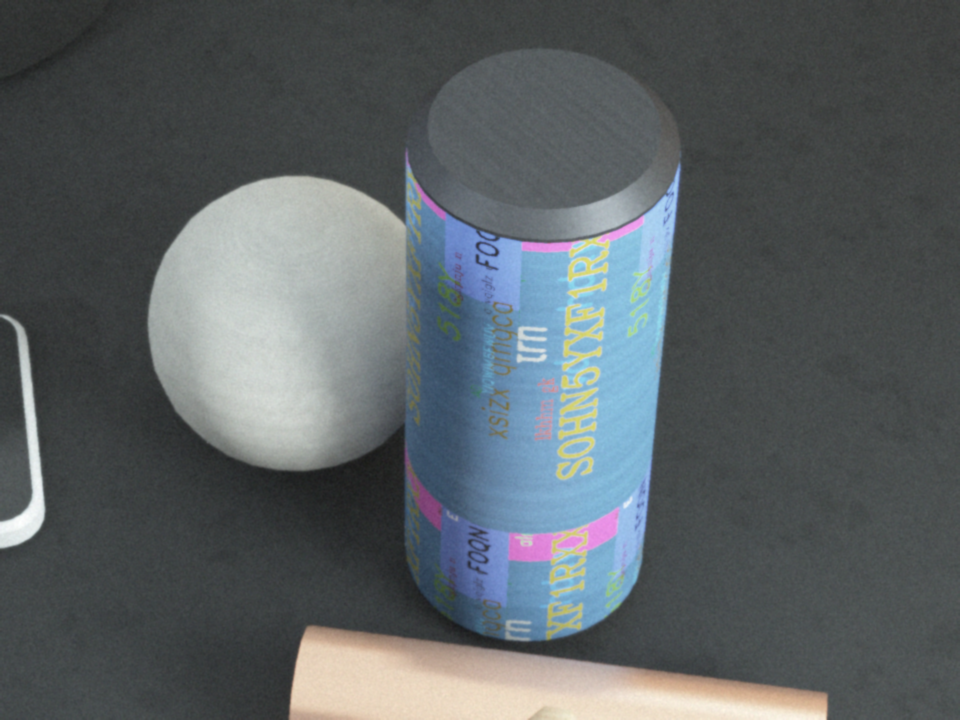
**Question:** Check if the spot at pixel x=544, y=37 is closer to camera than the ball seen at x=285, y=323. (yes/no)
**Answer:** no

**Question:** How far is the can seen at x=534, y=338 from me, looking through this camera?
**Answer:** About 22.3 in from the camera.

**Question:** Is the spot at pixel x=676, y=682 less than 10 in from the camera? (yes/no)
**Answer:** no

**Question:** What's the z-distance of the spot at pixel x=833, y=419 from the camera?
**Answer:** Looks like 27.1 in.

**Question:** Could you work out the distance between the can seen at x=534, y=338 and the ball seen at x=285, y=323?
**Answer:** Somewhere around 3.2 in.

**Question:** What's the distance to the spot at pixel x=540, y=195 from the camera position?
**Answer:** 21.6 in or so.

